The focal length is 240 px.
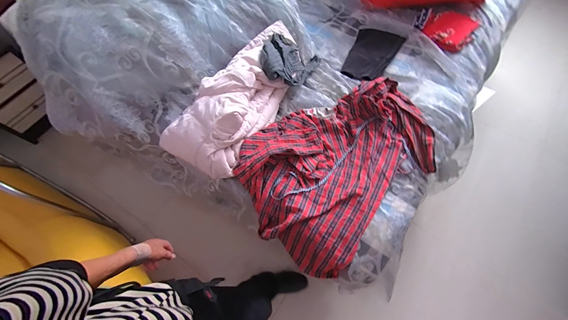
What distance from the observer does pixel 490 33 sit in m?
1.009

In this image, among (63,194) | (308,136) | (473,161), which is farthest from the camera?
(473,161)

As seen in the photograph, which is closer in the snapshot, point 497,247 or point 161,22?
point 161,22

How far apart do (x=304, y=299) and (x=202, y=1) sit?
1295 mm

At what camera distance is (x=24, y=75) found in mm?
1273

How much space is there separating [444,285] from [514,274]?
0.904 feet

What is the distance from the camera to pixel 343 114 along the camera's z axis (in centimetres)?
83.7

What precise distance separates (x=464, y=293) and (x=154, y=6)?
1.726 meters

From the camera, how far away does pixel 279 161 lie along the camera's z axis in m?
0.774

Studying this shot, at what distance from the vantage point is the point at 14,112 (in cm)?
132.5

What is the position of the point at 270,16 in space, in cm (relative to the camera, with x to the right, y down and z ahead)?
(-5.1, -54.6, 91.9)

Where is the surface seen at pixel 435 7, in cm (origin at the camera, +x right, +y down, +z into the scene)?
(64.1, -64.5, 102.2)

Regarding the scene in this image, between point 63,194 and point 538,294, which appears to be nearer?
point 538,294

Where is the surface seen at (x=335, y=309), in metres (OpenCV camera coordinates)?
(0.232, 0.671, 1.084)

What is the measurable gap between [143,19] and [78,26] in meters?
0.184

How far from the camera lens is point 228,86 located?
760mm

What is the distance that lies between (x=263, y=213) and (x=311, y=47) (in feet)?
2.271

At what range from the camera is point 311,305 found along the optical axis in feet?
3.596

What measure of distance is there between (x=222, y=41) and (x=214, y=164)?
48.9cm

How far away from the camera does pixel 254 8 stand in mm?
903

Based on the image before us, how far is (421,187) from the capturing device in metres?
0.752

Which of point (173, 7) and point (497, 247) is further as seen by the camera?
point (497, 247)

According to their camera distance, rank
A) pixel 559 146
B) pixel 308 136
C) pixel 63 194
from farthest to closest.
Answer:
pixel 559 146
pixel 63 194
pixel 308 136
